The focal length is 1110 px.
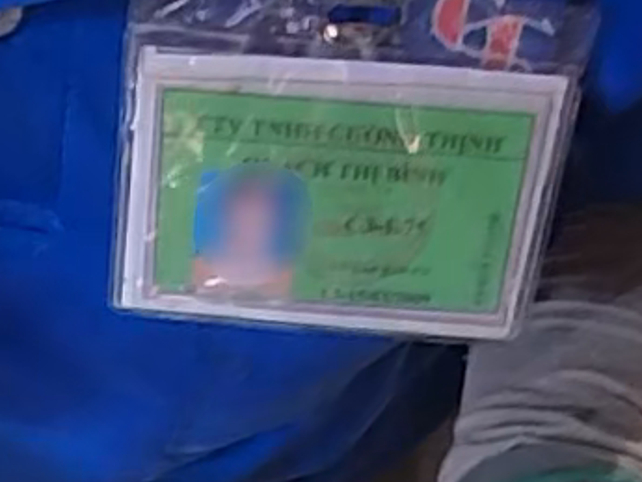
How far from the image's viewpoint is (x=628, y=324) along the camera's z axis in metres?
0.32

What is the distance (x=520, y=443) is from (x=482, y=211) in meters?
0.06

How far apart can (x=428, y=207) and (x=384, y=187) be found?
12 millimetres

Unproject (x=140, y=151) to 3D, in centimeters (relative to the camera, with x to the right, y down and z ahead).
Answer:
(-4.1, -2.0, 24.8)

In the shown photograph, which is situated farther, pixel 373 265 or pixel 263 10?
pixel 373 265

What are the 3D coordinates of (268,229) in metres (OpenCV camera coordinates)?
(-0.012, -0.003, 0.257)

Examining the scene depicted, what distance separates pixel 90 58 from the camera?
0.786 feet

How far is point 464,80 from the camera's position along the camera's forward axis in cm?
24.9

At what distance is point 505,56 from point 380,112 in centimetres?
3.0

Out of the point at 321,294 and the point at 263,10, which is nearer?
the point at 263,10

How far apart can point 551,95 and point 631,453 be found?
0.09 m

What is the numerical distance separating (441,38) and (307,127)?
0.04 m

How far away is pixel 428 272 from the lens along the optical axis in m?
0.27

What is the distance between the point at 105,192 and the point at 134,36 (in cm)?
3.8

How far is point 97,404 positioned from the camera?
1.026 ft

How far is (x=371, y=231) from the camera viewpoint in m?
0.26

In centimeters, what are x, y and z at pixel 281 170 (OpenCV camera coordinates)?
(-0.9, -1.6, 25.2)

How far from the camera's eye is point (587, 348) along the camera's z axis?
0.32 m

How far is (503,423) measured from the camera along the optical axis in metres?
0.29

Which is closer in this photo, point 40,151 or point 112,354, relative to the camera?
point 40,151

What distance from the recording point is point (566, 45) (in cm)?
24.7
